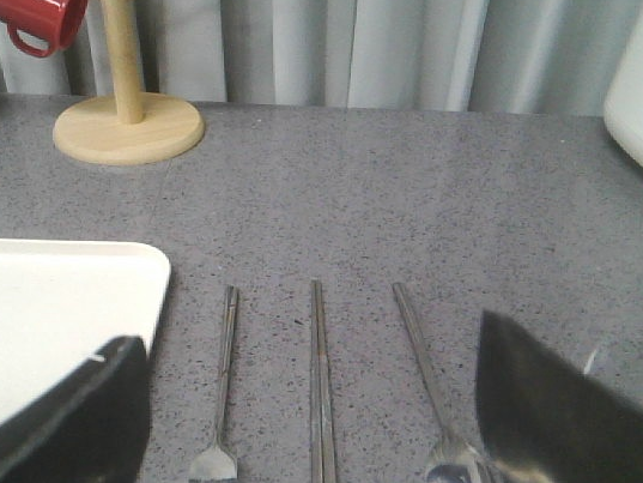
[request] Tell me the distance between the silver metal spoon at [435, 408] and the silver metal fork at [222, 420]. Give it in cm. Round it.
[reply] Approx. 13cm.
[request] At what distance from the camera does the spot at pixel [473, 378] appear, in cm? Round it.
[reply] Approx. 38cm.
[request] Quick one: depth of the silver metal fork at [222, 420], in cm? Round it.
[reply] Approx. 34cm.
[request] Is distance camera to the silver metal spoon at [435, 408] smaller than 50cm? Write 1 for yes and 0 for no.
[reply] 1
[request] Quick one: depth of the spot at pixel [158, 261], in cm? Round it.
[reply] Approx. 43cm.
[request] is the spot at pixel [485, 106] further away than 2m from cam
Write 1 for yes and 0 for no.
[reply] 0
